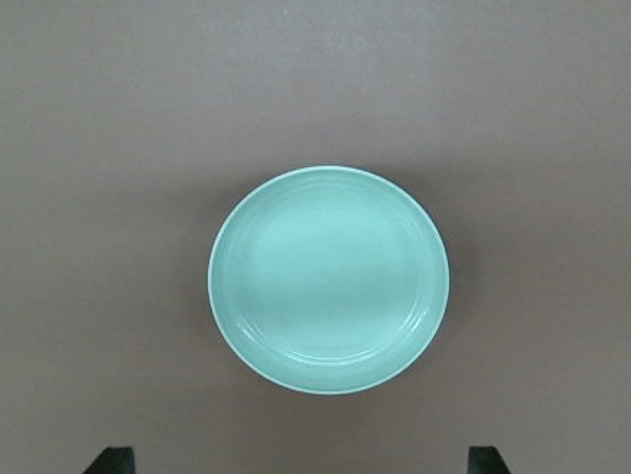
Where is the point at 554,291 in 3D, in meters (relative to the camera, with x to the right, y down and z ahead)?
(0.210, 0.048, 0.484)

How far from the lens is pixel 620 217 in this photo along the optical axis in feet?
1.532

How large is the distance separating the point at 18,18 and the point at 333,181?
0.273 m

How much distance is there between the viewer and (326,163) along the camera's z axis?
465 millimetres

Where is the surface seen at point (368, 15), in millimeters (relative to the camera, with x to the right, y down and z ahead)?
(41, -171, 435)

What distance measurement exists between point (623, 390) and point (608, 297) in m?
0.095

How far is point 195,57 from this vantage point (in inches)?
17.54

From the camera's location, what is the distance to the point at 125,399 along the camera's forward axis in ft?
1.701

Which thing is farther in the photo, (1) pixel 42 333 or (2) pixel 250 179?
(1) pixel 42 333

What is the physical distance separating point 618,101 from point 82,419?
0.544 m

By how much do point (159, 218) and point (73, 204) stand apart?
0.235 feet

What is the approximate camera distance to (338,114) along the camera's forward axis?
0.454 metres

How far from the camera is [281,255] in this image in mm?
478

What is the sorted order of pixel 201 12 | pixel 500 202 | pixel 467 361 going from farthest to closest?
1. pixel 467 361
2. pixel 500 202
3. pixel 201 12

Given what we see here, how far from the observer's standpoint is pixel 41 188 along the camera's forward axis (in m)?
0.474

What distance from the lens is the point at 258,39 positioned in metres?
0.441

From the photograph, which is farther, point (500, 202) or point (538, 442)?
point (538, 442)

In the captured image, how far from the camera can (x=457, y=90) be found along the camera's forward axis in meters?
0.447

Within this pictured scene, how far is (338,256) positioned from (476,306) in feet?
0.428

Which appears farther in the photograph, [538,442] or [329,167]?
[538,442]

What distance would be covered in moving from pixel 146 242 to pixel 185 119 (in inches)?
4.27

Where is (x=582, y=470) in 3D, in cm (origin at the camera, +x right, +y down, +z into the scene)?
(25.7, 22.5, 52.6)

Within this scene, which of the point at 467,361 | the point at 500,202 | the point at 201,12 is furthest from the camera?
the point at 467,361
